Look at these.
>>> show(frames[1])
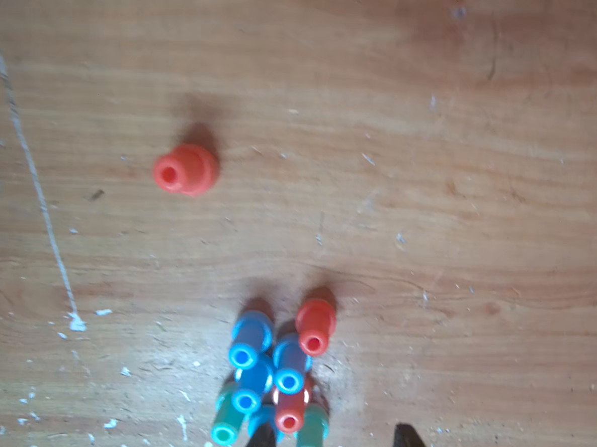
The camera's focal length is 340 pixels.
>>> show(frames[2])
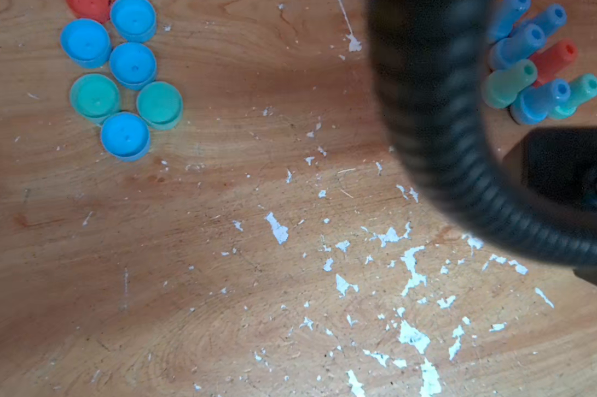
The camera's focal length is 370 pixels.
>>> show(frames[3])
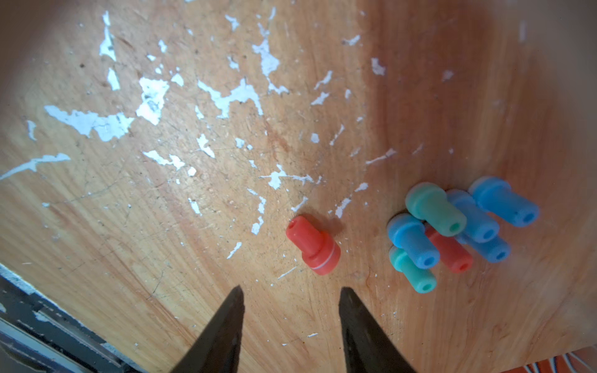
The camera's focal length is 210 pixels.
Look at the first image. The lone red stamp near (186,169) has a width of 35 millimetres.
